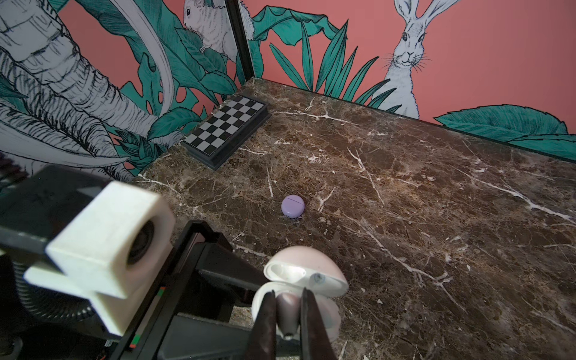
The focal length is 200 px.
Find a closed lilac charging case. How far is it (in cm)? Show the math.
Position in the image: (292, 206)
Endpoints: (287, 217), (298, 195)
Size in the image = √((298 - 287)² + (217 - 195)²) = 25 px
True size ≈ 5.0 cm
Distance = focal length × true size / size in the image = 200 × 5.0 / 25 = 40.0 cm
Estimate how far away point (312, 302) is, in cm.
8.4
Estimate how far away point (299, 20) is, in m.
0.587
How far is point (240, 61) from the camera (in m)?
0.775
